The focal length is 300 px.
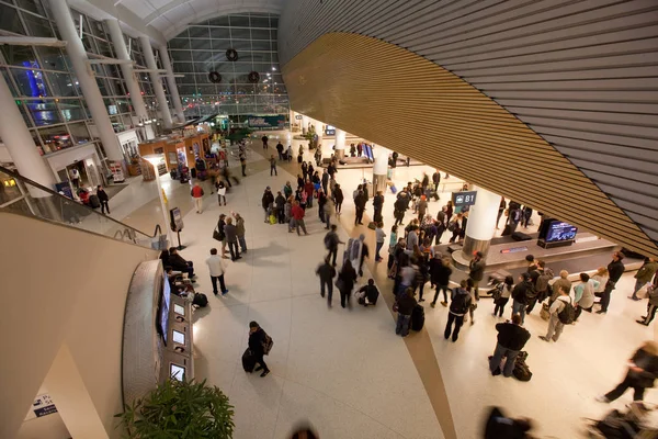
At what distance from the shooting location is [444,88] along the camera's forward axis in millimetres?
5969

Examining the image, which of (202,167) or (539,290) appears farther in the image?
(202,167)

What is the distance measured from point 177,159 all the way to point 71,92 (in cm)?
559

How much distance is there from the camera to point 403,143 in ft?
28.5

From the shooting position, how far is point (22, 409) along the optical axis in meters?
2.20

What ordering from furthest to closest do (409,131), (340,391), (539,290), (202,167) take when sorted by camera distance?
1. (202,167)
2. (409,131)
3. (539,290)
4. (340,391)

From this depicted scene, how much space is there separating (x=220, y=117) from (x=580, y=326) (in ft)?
110

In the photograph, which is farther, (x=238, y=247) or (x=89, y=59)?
(x=89, y=59)

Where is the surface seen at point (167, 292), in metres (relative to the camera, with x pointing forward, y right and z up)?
(5.46, -2.94, -1.32)

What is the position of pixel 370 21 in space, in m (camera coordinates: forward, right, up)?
(8.13, 1.11, 5.36)

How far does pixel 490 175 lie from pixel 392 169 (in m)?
11.7

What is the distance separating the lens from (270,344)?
4.98 metres

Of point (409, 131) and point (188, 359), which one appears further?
point (409, 131)

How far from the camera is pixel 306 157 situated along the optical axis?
74.6 ft

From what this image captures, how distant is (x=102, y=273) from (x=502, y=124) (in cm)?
615

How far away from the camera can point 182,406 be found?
3.29 m

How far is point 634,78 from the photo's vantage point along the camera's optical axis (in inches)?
118

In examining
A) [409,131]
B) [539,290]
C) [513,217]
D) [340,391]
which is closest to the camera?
[340,391]

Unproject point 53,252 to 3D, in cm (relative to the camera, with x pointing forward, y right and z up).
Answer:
(280, -257, -31)

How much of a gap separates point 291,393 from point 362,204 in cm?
679

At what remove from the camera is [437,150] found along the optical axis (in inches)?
279

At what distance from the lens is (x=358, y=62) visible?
31.9 feet

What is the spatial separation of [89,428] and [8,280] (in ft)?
7.22
